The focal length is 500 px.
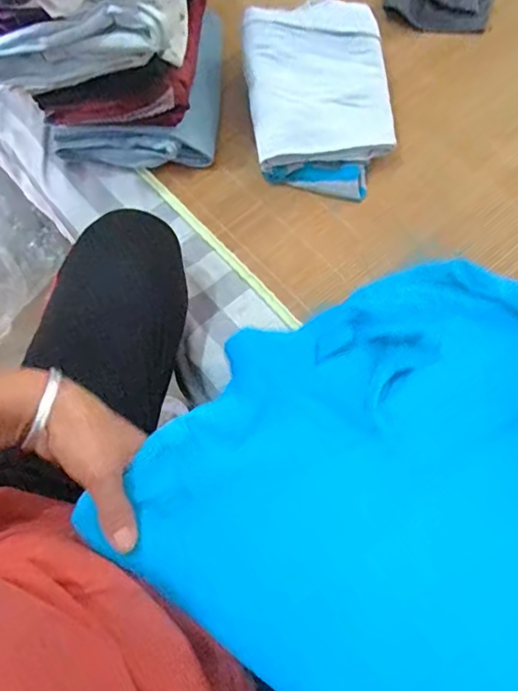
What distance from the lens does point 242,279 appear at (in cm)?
62.1

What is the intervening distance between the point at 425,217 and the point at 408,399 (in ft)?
0.812

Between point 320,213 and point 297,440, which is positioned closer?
point 297,440

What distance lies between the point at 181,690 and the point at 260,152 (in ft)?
1.830

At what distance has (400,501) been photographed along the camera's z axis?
478 mm

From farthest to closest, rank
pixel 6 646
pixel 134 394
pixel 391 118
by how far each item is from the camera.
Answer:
pixel 391 118
pixel 134 394
pixel 6 646

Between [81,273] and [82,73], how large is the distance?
24.3 cm

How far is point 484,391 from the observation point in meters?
0.529

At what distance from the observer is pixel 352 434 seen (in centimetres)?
50.4

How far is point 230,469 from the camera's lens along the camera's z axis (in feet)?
1.430

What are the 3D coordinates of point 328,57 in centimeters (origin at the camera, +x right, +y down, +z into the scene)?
(8.8, -36.4, 65.1)

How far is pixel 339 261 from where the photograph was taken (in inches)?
24.81

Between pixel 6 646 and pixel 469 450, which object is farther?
pixel 469 450

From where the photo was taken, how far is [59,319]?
0.507m

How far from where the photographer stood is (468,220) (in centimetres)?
63.0

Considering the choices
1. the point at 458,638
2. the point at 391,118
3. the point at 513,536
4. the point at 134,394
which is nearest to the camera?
the point at 458,638

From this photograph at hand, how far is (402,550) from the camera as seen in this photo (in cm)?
45.2

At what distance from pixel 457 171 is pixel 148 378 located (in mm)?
466

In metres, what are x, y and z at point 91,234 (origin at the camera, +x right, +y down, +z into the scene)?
(-0.169, -0.111, 0.516)

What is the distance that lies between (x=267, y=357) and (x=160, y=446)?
0.169 metres

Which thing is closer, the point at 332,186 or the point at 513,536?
the point at 513,536

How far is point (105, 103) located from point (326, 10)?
305 millimetres

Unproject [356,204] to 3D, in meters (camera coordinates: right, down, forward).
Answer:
(0.124, -0.179, 0.646)
